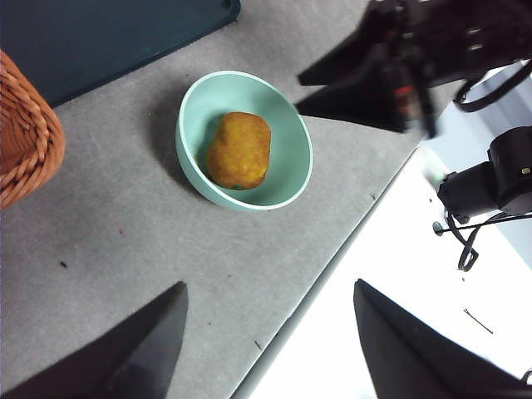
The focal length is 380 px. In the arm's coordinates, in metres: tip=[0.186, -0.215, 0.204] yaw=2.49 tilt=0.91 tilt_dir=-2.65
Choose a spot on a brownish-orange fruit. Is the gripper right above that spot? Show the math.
Brownish-orange fruit: at (239, 150)
Where the gripper would land: (154, 339)
Offset right in the picture: about 0.039 m
Offset up in the picture: about 0.142 m
Picture right, in the arm's axes = (cos(yaw), sin(yaw)) = (cos(2.49), sin(2.49)) = (-0.795, 0.606)
Picture up, in the arm's axes = (-sin(yaw), cos(yaw)) = (-0.606, -0.795)
Move = offset right * picture right + offset up * picture up = 0.039 * (-0.795, 0.606) + 0.142 * (-0.606, -0.795) = (-0.117, -0.089) m
New position = tip + move = (0.186, -0.215) + (-0.117, -0.089) = (0.069, -0.304) m
Length of the move = sqrt((-0.117)^2 + (-0.089)^2) = 0.147 m
Lined up (within 0.02 m)? 0.147 >= 0.02, so no
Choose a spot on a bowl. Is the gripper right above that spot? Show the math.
Bowl: at (199, 116)
Where the gripper would land: (154, 339)
Offset right in the picture: about 0.010 m
Offset up in the picture: about 0.181 m
Picture right, in the arm's axes = (cos(yaw), sin(yaw)) = (cos(2.49), sin(2.49)) = (-0.795, 0.606)
Picture up, in the arm's axes = (-sin(yaw), cos(yaw)) = (-0.606, -0.795)
Move = offset right * picture right + offset up * picture up = 0.010 * (-0.795, 0.606) + 0.181 * (-0.606, -0.795) = (-0.118, -0.138) m
New position = tip + move = (0.186, -0.215) + (-0.118, -0.138) = (0.068, -0.353) m
Length of the move = sqrt((-0.118)^2 + (-0.138)^2) = 0.182 m
Lined up (within 0.02 m)? 0.182 >= 0.02, so no
